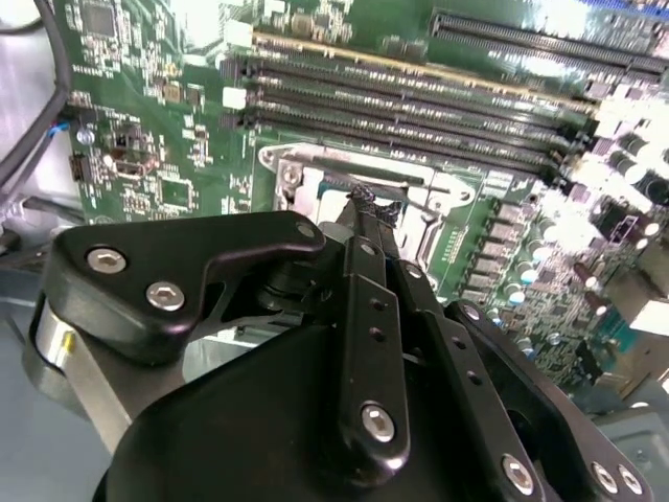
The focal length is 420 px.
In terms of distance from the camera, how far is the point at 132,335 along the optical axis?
6.7 centimetres

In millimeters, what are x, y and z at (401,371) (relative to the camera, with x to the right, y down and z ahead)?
(13, 22, 75)

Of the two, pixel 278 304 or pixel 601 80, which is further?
pixel 601 80

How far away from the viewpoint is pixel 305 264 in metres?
0.11

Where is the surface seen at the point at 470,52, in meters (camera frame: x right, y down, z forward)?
(0.055, -0.077, 0.163)

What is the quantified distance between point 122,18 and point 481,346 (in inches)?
7.14

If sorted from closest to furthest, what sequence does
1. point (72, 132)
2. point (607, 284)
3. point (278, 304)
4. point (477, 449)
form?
point (477, 449)
point (278, 304)
point (72, 132)
point (607, 284)

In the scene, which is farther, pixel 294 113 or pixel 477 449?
pixel 294 113

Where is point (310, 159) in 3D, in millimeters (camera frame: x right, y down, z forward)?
(-10, -41, 191)

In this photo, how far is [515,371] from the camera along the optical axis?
0.10 m

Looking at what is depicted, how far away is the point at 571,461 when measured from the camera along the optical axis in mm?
79

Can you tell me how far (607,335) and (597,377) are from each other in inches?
1.00

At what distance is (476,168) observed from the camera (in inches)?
7.41

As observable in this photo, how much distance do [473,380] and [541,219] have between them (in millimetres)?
143

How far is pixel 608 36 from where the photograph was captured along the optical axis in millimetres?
155

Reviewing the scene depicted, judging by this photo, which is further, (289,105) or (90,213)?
(90,213)

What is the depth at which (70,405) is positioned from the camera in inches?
3.11

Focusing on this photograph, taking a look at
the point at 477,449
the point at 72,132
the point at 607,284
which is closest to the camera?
the point at 477,449

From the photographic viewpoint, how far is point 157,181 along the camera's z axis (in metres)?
0.21

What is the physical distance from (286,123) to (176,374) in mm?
134

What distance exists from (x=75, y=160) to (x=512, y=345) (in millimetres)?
204

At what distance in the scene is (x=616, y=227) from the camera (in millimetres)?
188

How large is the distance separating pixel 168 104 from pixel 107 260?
135mm
